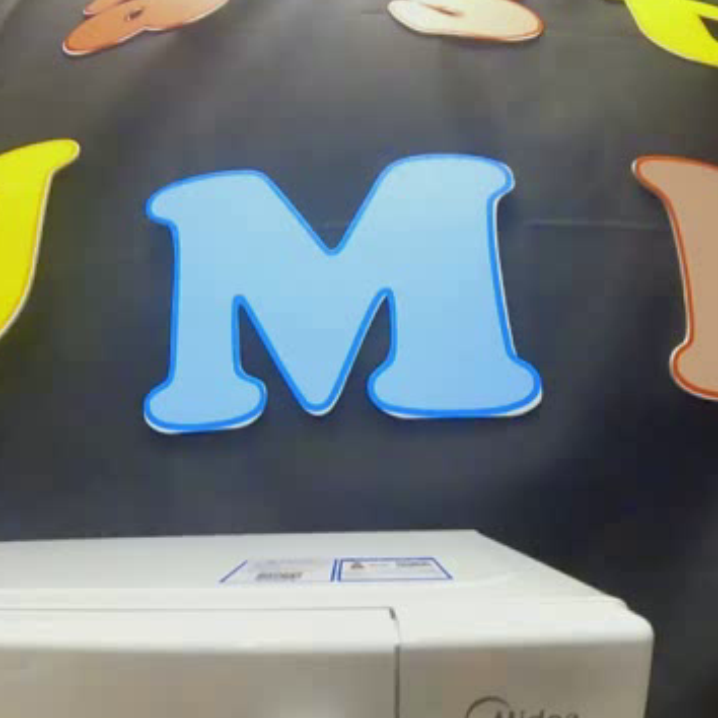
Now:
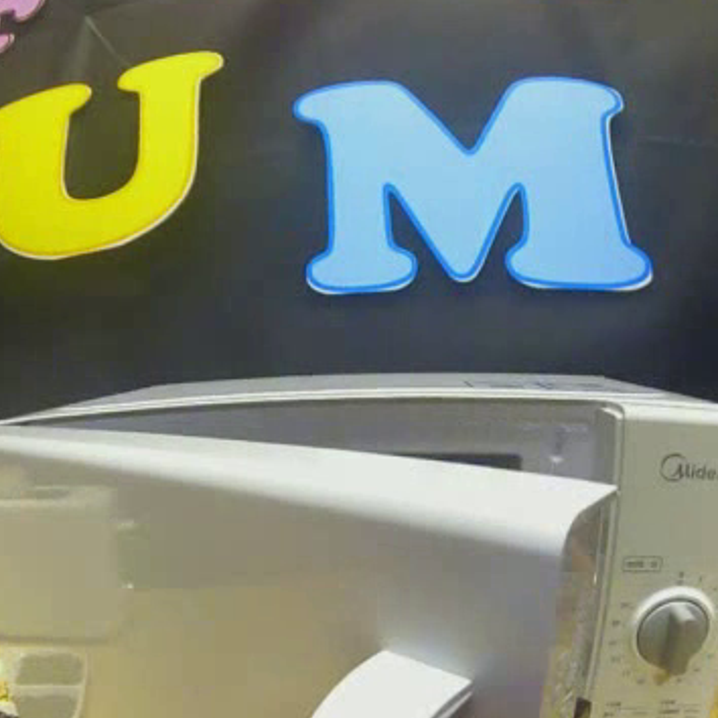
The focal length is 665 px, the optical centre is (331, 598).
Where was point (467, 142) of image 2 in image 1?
[330, 241]
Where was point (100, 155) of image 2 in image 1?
out of view
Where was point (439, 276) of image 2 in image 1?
[291, 408]
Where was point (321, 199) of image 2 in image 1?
[165, 316]
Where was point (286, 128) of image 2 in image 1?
[138, 230]
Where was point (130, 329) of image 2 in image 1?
out of view
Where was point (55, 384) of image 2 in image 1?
out of view
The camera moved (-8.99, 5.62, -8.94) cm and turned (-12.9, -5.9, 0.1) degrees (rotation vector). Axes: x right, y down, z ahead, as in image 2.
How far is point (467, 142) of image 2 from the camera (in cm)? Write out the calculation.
Same point in image 1: (330, 241)
Lens distortion: too large to triangulate
Depth by eye: about 51.0 cm
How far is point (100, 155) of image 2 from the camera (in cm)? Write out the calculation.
Same point in image 1: out of view, so can't triangulate
Depth by eye: about 56.0 cm
